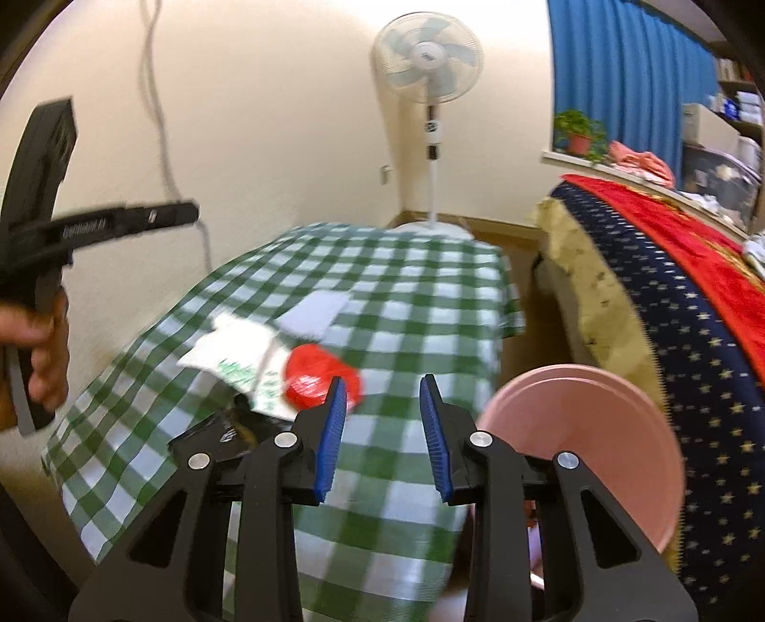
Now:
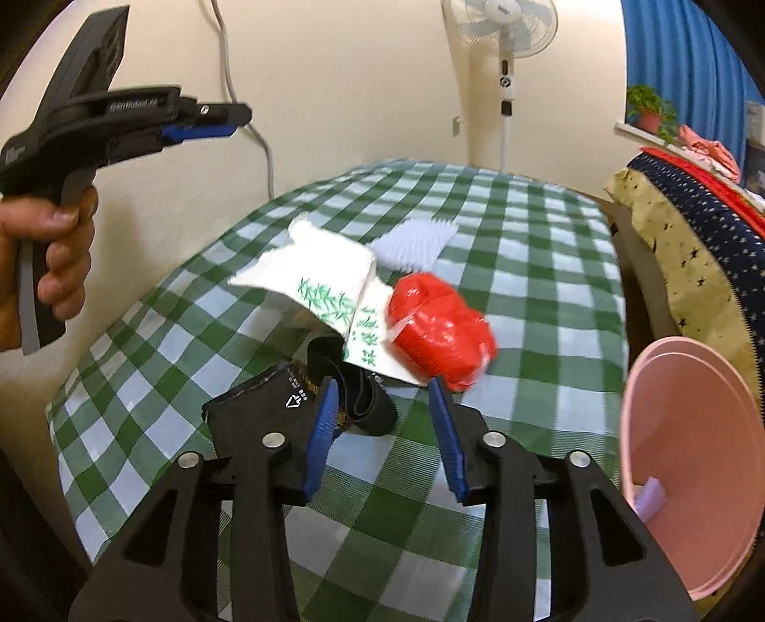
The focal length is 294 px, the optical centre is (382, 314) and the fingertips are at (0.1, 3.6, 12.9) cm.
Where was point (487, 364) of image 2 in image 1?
[352, 407]
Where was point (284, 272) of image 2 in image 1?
[212, 351]
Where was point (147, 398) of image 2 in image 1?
[129, 439]
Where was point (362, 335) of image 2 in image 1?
[265, 392]
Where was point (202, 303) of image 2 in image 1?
[161, 368]
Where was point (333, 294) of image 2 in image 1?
[241, 367]
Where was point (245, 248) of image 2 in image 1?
[190, 321]
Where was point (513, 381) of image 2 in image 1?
[372, 418]
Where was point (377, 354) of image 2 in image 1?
[276, 403]
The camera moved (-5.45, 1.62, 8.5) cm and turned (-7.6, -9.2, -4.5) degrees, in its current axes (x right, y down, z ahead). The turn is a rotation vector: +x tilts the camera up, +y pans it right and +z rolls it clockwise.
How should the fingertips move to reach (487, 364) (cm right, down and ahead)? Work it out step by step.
Same point in image 1: (352, 407)
Lens distortion: too large to triangulate
Depth by eye: about 16.8 cm
Right of the camera: about 6.4 cm
Down from the camera: about 3.0 cm
Offset = (right, down, depth) - fingertips = (6.4, 3.0, 16.8) - (0.1, 3.6, 12.9) = (6.3, -0.6, 3.9) cm
Between the fingers? no
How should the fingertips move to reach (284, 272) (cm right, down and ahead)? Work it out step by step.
Same point in image 1: (212, 351)
Lens distortion: too large to triangulate
Depth by eye: about 14.7 cm
Right of the camera: about -5.1 cm
Down from the camera: about -2.2 cm
Offset = (right, down, depth) - fingertips = (-5.1, -2.2, 14.7) - (0.1, 3.6, 12.9) = (-5.2, -5.8, 1.8) cm
Between the fingers? no
